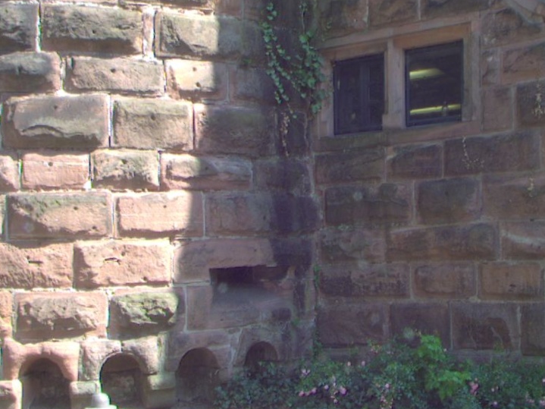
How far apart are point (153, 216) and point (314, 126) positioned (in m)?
2.14

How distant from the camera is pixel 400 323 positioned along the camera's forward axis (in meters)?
7.52

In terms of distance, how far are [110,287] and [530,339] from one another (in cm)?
395

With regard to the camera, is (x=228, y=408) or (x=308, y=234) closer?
(x=228, y=408)

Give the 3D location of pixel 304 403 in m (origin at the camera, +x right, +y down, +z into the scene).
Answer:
(0.30, 1.77, 6.75)

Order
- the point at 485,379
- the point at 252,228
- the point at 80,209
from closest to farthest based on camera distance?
the point at 485,379, the point at 80,209, the point at 252,228

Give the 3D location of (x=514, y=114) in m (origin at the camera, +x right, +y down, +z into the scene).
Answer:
(2.28, -0.80, 7.04)

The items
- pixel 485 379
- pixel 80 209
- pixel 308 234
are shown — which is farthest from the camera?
pixel 308 234

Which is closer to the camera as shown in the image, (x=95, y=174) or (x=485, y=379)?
(x=485, y=379)

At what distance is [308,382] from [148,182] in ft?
7.66

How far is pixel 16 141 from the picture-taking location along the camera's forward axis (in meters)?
6.90

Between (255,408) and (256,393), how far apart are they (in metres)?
0.16

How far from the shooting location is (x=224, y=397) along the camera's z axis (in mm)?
7264

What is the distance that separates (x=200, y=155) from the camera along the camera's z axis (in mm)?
7389

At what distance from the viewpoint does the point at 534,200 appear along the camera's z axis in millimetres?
6851

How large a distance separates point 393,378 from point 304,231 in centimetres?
224

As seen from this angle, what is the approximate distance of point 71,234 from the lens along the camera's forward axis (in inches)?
271

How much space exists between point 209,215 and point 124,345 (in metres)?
1.44

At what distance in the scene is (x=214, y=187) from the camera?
290 inches

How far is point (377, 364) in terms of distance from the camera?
7636 millimetres

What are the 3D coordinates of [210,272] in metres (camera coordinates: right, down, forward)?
(-0.61, 0.64, 7.25)

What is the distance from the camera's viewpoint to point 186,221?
720cm
